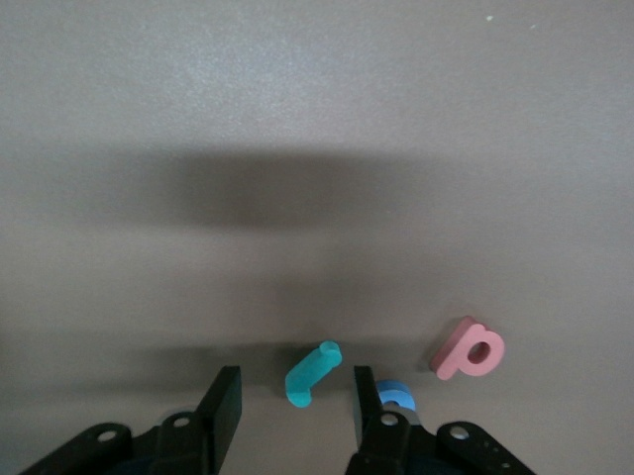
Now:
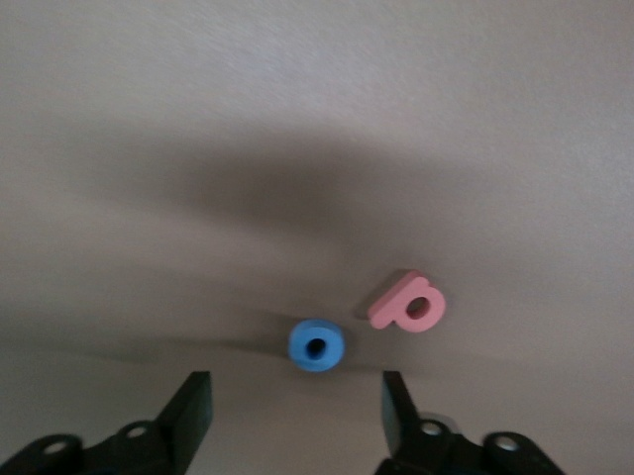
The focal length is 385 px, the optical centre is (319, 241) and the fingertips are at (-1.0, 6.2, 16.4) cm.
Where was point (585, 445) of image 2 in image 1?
out of view
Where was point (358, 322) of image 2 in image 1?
[424, 376]
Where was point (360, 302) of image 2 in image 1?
[422, 355]
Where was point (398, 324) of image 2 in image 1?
[463, 371]
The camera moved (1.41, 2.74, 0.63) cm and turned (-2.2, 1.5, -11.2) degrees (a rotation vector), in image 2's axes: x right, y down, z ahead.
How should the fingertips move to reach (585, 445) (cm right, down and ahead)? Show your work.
Same point in image 1: out of view, so can't triangulate
Estimated depth ≈ 21.9 cm
Right of the camera ≈ 15.3 cm
Down from the camera ≈ 11.7 cm
Offset = (right, down, depth) - fingertips = (15.3, 11.7, 21.9) - (-1.0, 6.2, 16.4) = (16.3, 5.5, 5.5) cm
Between the fingers? no
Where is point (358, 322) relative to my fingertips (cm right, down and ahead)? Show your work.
Same point in image 1: (424, 376)
Lens distortion: small
Without the rotation = (424, 376) rotated by (2.2, -1.5, 11.2) degrees = (386, 375)
Disparity in y = 375 - 322 = 53 px
Pixels from centre = 375 - 241 = 134 px
Depth = (focal length × move down - pixels from centre × move ahead) / disparity = (385 × 2.74 - 134 × 0.63) / 53 = (1054.9 - 84.42) / 53 = 970.48 / 53 = 18.3 cm
Right of the camera = (x - centre x) × depth / focal length = (358 - 319) × 18.3 / 385 = 1.9 cm
Down from the camera = (y - centre y) × depth / focal length = (322 - 241) × 18.3 / 385 = 3.9 cm
Offset = (right, down, depth) - fingertips = (1.9, 3.9, 18.3) - (-1.0, 6.2, 16.4) = (2.9, -2.3, 1.9) cm
Between the fingers? no
